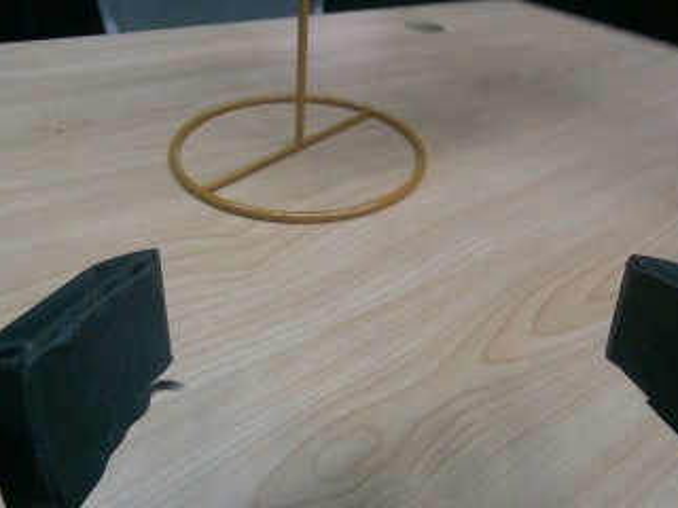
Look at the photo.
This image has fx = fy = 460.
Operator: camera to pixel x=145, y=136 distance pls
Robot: 30.2cm
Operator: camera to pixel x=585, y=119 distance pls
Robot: 36.3cm
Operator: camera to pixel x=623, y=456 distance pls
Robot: 14.9cm
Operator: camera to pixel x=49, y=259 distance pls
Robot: 20.9cm
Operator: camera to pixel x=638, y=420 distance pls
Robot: 15.9cm
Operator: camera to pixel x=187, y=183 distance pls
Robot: 25.5cm
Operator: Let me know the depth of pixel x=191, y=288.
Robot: 19.8cm
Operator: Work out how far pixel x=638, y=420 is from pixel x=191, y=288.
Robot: 17.9cm
